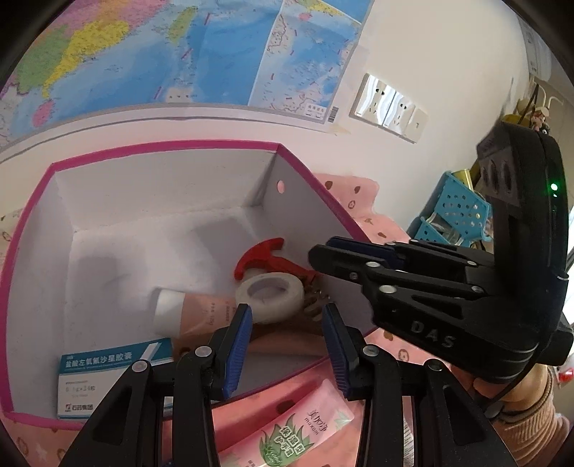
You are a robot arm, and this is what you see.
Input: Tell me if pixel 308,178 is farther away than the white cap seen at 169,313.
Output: yes
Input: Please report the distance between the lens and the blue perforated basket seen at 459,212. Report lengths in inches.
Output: 24.3 in
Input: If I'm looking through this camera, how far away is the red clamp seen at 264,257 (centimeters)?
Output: 24.6 cm
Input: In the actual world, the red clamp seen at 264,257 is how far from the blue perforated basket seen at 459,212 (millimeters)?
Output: 766 mm
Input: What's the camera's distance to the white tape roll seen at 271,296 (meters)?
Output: 0.189 m
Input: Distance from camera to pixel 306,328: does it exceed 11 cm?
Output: yes
